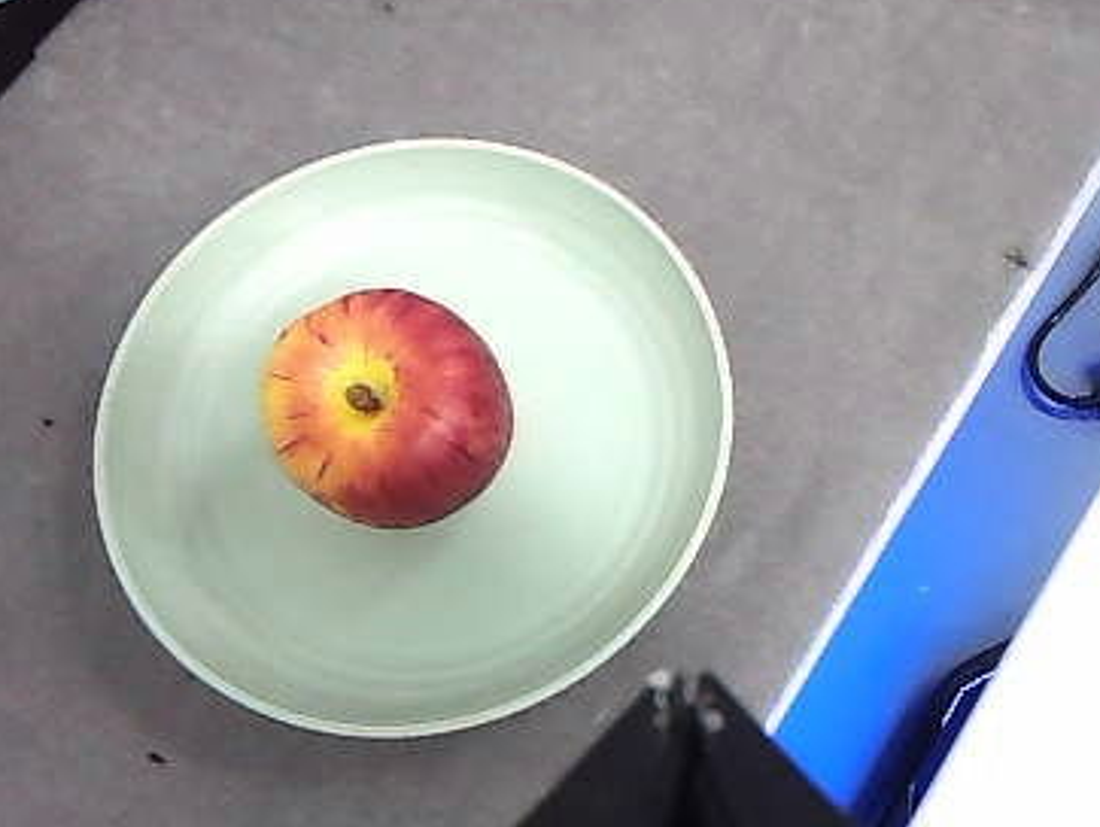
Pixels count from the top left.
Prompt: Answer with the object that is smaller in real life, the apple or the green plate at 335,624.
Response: apple

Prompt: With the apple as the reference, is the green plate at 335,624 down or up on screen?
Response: down

